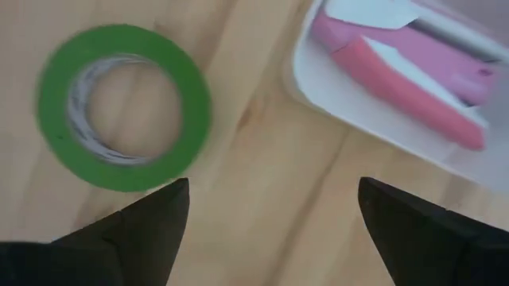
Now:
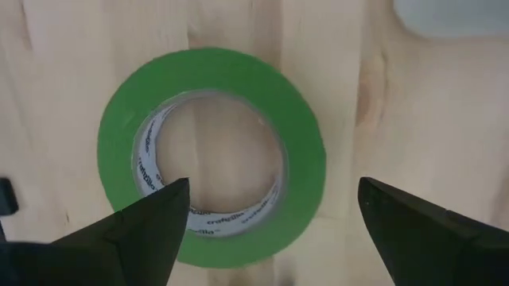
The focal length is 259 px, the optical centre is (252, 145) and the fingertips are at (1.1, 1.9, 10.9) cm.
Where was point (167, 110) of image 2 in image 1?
[117, 60]
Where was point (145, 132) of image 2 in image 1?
[92, 67]
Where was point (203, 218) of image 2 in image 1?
[105, 150]
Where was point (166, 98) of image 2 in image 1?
[121, 52]
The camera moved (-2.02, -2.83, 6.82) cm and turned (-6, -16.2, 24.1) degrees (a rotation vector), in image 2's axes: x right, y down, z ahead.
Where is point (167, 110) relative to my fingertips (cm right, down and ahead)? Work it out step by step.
Match in image 1: (117, 60)
Lens distortion: small
With the camera's turn undone = (117, 60) rotated by (6, 16.2, -24.1) degrees = (171, 85)
Disparity in y = 85 - 110 = -25 px
Pixels from centre = 85 - 145 = -60 px
Depth = (focal length * move down - pixels from centre * move ahead) / disparity = (259 * (-2.83) - (-60) * 6.82) / (-25) = (-732.97 - (-409.2)) / (-25) = -323.77 / (-25) = 13.0 cm
Right of the camera = (x - centre x) * depth / focal length = (167 - 252) * 13.0 / 259 = -4.3 cm
Down from the camera = (y - centre y) * depth / focal length = (110 - 145) * 13.0 / 259 = -1.8 cm
Offset = (right, down, depth) - fingertips = (-4.3, -1.8, 13.0) - (1.1, 1.9, 10.9) = (-5.4, -3.7, 2.1) cm
Would the fingertips close on that exact spot? no
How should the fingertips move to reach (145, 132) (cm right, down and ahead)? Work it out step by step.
Match in image 1: (92, 67)
Lens distortion: small
With the camera's turn undone = (92, 67) rotated by (6, 16.2, -24.1) degrees = (156, 101)
Disparity in y = 101 - 132 = -31 px
Pixels from centre = 101 - 145 = -44 px
Depth = (focal length * move down - pixels from centre * move ahead) / disparity = (259 * (-2.83) - (-44) * 6.82) / (-31) = (-732.97 - (-300.08)) / (-31) = -432.89 / (-31) = 14.0 cm
Right of the camera = (x - centre x) * depth / focal length = (145 - 252) * 14.0 / 259 = -5.8 cm
Down from the camera = (y - centre y) * depth / focal length = (132 - 145) * 14.0 / 259 = -0.7 cm
Offset = (right, down, depth) - fingertips = (-5.8, -0.7, 14.0) - (1.1, 1.9, 10.9) = (-6.9, -2.6, 3.1) cm
Would the fingertips close on that exact spot? no
